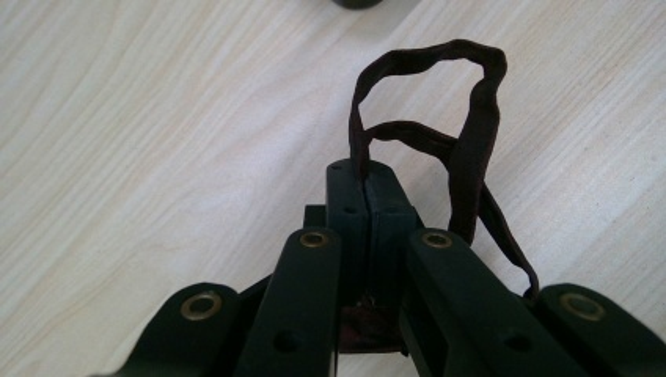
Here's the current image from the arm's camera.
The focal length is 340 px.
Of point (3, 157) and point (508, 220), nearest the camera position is point (508, 220).
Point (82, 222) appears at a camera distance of 18 centimetres.
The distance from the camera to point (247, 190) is 17 centimetres.
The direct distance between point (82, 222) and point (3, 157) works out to 7 centimetres.
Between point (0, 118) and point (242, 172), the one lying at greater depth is point (0, 118).
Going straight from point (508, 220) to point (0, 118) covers 28 centimetres.
